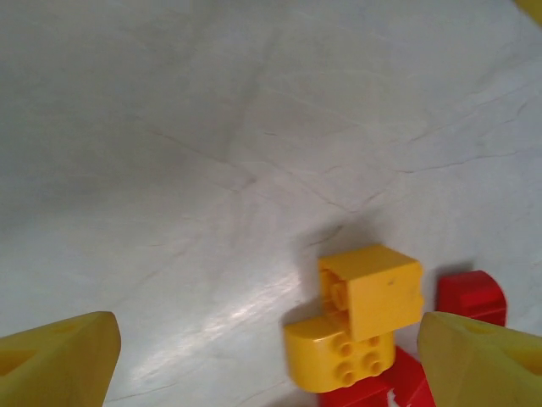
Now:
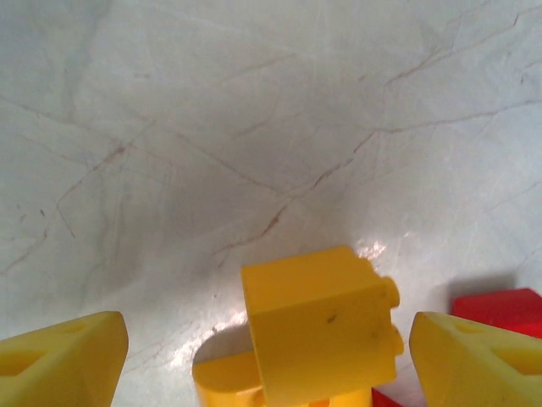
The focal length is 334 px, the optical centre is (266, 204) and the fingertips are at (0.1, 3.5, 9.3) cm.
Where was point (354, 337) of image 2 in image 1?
[401, 293]
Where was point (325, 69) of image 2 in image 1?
[374, 135]
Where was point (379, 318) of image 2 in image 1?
[415, 282]
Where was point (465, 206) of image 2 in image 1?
[446, 219]
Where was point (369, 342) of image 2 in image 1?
[409, 297]
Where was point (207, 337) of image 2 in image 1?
[292, 308]
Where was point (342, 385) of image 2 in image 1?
[394, 323]
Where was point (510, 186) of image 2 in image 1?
[470, 207]
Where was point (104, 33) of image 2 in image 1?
[251, 108]
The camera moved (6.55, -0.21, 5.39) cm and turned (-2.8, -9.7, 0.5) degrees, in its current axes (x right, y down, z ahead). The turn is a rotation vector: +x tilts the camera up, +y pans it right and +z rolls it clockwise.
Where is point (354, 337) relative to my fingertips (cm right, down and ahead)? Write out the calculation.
Same point in image 1: (401, 293)
Lens distortion: small
With the camera's turn undone = (401, 293) rotated by (2.8, 9.7, -0.5) degrees = (471, 281)
Shift in x = 471 - 354 = 117 px
Pixels from centre = 471 - 266 = 205 px
Depth = (focal length * move right - pixels from centre * move ahead) / shift = (334 * 6.55 - 205 * 5.39) / 117 = (2187.7 - 1104.95) / 117 = 1082.75 / 117 = 9.3 cm
Right of the camera = (x - centre x) * depth / focal length = (354 - 266) * 9.3 / 334 = 2.5 cm
Down from the camera = (y - centre y) * depth / focal length = (337 - 204) * 9.3 / 334 = 3.7 cm
Offset = (right, down, depth) - fingertips = (2.5, 3.7, 9.3) - (0.1, 3.5, 9.3) = (2.4, 0.2, 0.0) cm
If I closed now, would that point be between the fingertips? maybe
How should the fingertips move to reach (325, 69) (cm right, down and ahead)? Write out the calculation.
Same point in image 1: (374, 135)
Lens distortion: small
With the camera's turn undone = (374, 135) rotated by (2.8, 9.7, -0.5) degrees = (442, 111)
Shift in x = 442 - 325 = 117 px
Pixels from centre = 442 - 266 = 176 px
Depth = (focal length * move right - pixels from centre * move ahead) / shift = (334 * 6.55 - 176 * 5.39) / 117 = (2187.7 - 948.64) / 117 = 1239.06 / 117 = 10.6 cm
Right of the camera = (x - centre x) * depth / focal length = (325 - 266) * 10.6 / 334 = 1.9 cm
Down from the camera = (y - centre y) * depth / focal length = (69 - 204) * 10.6 / 334 = -4.3 cm
Offset = (right, down, depth) - fingertips = (1.9, -4.3, 10.6) - (0.1, 3.5, 9.3) = (1.8, -7.8, 1.3) cm
If I closed now, would that point be between the fingertips? no
